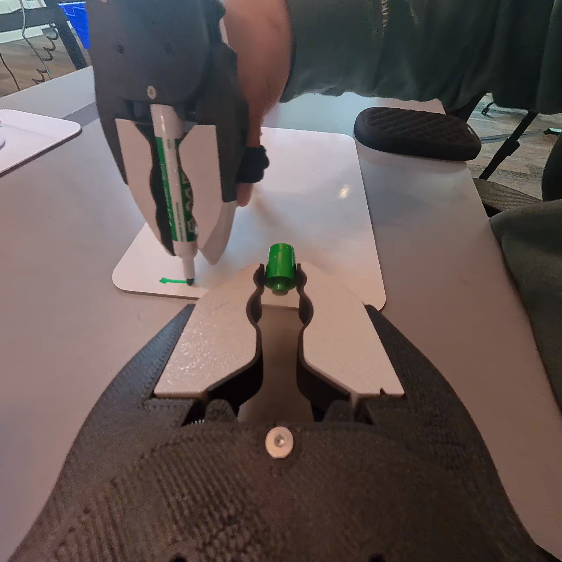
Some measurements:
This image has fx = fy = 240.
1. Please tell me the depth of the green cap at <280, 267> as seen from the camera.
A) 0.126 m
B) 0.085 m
A)
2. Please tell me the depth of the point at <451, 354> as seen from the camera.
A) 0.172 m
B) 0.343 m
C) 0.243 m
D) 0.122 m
A)
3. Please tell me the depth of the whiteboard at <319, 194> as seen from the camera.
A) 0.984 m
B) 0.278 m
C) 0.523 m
B)
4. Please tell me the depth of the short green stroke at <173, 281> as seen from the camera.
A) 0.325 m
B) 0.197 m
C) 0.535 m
B)
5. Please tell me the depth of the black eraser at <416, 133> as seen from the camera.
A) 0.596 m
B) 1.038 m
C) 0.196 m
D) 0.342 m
D)
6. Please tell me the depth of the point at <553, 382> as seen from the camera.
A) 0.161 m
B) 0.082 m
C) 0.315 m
A)
